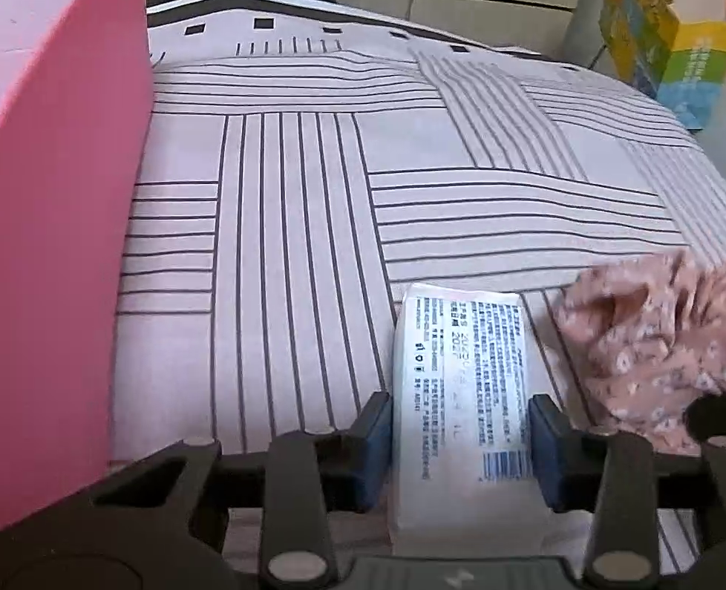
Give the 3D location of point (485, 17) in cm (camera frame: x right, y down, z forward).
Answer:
(22.3, -54.4, 97.0)

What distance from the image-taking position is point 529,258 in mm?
246

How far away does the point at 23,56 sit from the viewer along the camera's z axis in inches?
9.53

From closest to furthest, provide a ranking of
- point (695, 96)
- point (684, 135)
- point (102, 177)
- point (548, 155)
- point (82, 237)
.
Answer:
1. point (82, 237)
2. point (102, 177)
3. point (548, 155)
4. point (684, 135)
5. point (695, 96)

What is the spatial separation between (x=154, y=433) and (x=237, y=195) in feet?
0.40

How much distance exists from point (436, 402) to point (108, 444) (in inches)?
4.27

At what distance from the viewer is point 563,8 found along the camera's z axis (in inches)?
38.12

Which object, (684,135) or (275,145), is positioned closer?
(275,145)

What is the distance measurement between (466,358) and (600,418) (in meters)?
0.06

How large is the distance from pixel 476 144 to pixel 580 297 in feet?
0.47

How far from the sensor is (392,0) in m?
0.92

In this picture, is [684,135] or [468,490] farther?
[684,135]

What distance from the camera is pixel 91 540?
0.209 ft

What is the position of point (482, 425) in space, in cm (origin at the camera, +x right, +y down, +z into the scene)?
(3.2, 3.6, 14.6)

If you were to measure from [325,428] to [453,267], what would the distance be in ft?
0.31

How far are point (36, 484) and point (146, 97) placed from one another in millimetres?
223

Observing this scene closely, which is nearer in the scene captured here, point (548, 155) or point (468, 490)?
point (468, 490)

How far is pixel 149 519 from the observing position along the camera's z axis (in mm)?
71

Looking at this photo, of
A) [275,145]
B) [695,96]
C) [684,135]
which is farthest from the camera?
[695,96]

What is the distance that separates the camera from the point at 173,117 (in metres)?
0.29

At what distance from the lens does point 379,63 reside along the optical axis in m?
0.36

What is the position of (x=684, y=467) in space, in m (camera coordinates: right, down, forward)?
(0.057, 0.032, 0.085)

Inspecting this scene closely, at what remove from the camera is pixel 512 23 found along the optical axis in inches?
38.92
